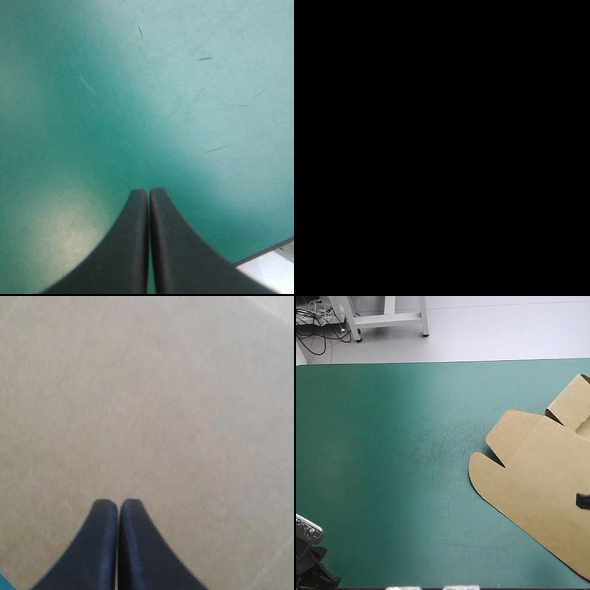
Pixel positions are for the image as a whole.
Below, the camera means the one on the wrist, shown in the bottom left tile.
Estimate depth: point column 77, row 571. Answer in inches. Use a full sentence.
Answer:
Point column 77, row 571 has a depth from the camera of 3.3 in.
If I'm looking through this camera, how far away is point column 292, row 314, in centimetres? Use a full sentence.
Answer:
The distance between the lens and point column 292, row 314 is 40.3 cm.
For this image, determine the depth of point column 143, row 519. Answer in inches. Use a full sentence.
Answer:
From the viewpoint of this photo, point column 143, row 519 is 4.2 in away.
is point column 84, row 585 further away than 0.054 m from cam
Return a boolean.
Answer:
True
